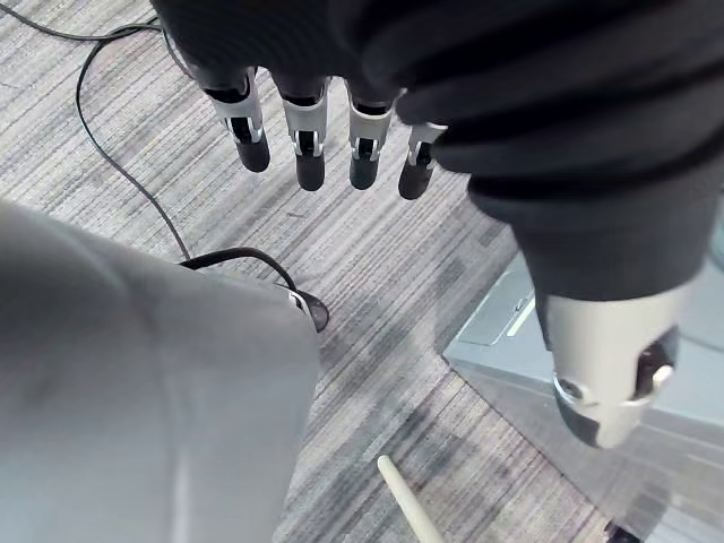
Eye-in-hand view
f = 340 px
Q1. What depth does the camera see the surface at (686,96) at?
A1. 4.8 centimetres

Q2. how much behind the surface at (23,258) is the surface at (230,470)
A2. 4.9 centimetres

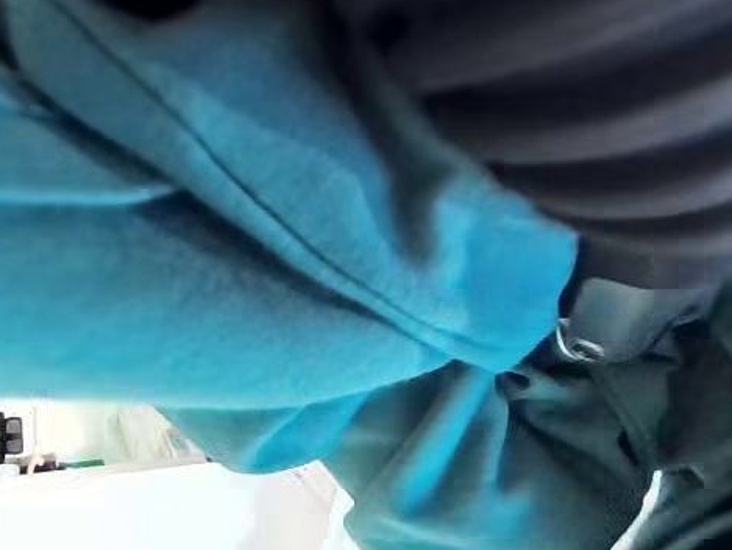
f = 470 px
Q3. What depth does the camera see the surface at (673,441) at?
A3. 12.2 centimetres

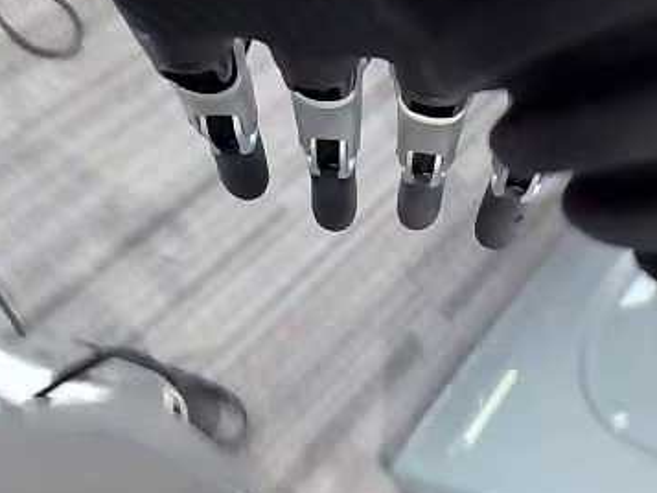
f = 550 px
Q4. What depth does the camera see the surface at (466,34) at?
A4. 7.0 centimetres

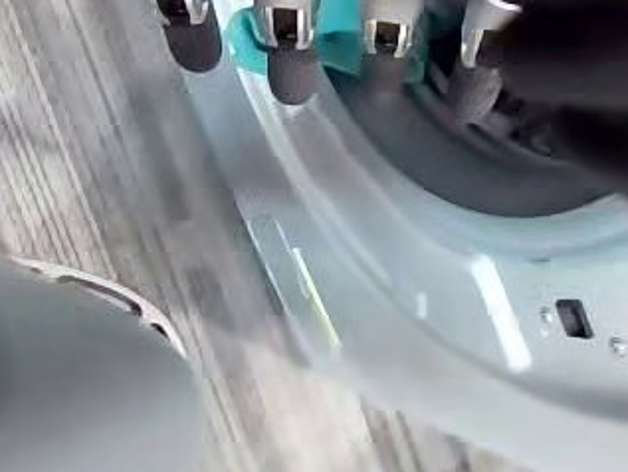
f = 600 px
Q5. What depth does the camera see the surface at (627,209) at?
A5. 25.9 centimetres

